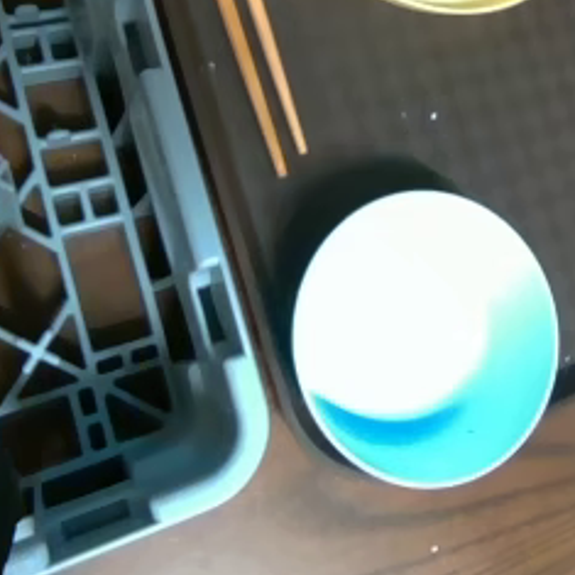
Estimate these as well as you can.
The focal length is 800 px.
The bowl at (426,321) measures 5 in across.
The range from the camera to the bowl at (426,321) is 15 in.
